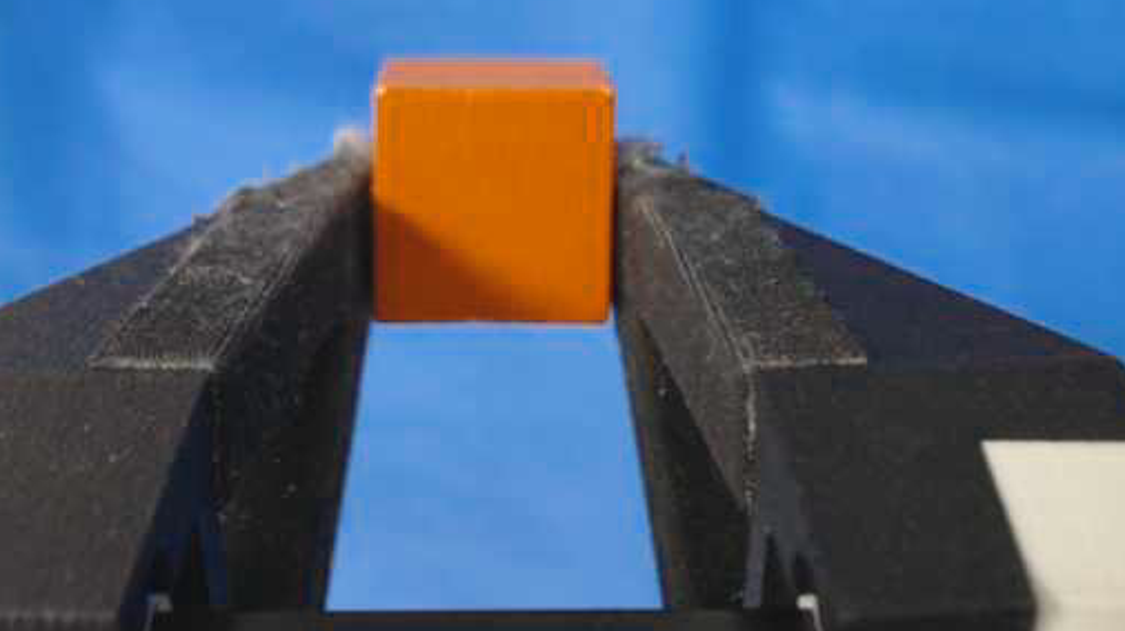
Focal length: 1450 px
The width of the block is 2.5 cm.
